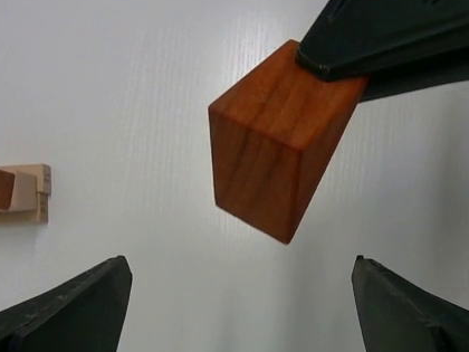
left shift needed to align gripper with the brown block seen at (278, 125)? Answer yes or no.
no

How far to go forward till I'm level with the brown block seen at (278, 125)? Tell me briefly.
6 mm more.

